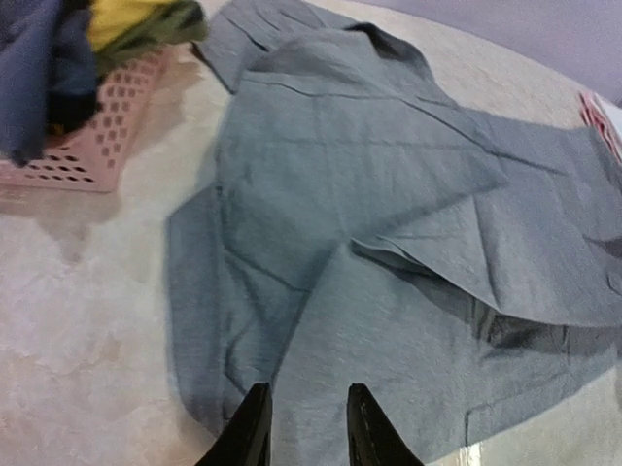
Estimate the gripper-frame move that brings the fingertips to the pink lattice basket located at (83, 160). Left 0.151 m, up 0.051 m and forward 0.122 m.
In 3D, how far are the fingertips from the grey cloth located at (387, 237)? 0.146 m.
